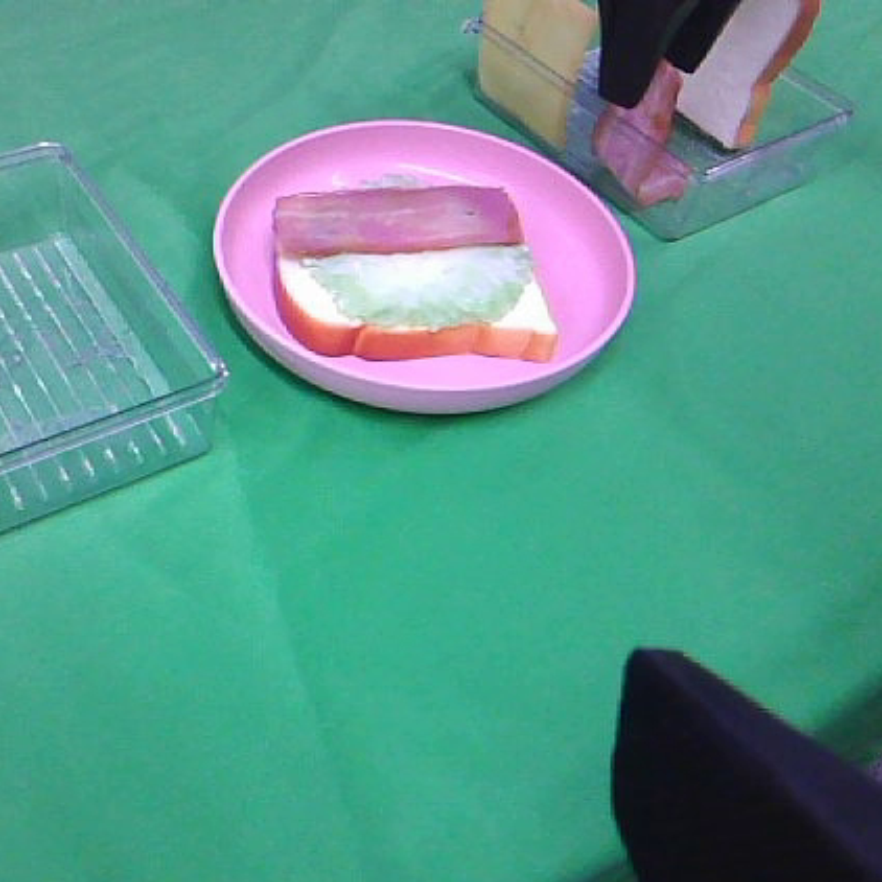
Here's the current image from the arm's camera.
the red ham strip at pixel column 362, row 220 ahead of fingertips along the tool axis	43.6 cm
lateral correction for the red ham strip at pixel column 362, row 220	Right
